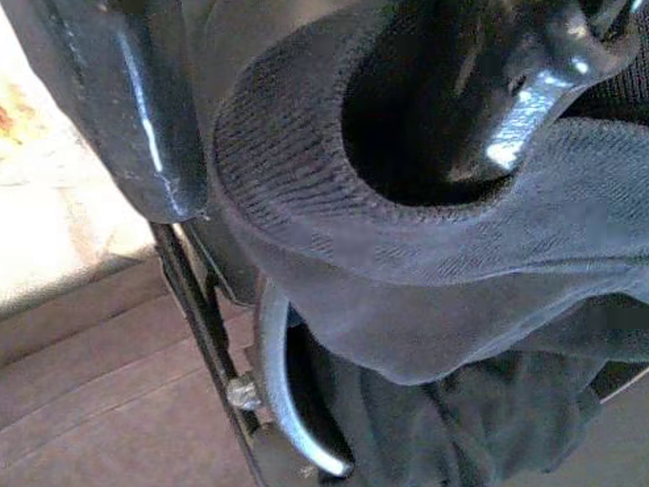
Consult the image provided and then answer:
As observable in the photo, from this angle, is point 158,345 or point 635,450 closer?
point 635,450

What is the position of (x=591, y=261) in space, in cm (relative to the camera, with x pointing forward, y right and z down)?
(11.5, 5.7, 0.4)

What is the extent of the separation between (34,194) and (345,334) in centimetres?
79.4

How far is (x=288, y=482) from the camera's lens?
13.74 inches

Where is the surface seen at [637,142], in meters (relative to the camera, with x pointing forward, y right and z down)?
(0.082, 0.047, -0.015)

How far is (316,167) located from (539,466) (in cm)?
29.4

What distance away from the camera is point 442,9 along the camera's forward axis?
6.7 centimetres

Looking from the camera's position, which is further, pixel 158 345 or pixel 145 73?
pixel 158 345

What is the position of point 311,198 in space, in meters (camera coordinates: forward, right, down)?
(0.073, -0.002, -0.006)

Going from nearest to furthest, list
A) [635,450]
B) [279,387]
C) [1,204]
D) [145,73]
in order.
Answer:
[145,73] → [279,387] → [635,450] → [1,204]

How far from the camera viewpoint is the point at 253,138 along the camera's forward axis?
0.078m

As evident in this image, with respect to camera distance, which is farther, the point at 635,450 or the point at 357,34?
the point at 635,450

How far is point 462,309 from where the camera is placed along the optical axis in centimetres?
14.0

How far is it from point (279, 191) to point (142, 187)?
2.2cm

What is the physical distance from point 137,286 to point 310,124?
2.431 feet

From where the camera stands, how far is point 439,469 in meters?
0.271

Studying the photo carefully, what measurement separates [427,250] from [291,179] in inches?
0.92

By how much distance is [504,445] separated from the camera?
0.286m

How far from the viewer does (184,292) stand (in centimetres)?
41.3

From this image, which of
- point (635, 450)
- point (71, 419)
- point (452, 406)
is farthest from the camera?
point (71, 419)

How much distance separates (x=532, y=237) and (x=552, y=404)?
22.7 centimetres

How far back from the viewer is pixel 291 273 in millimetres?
128

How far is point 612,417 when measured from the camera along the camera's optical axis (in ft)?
1.183
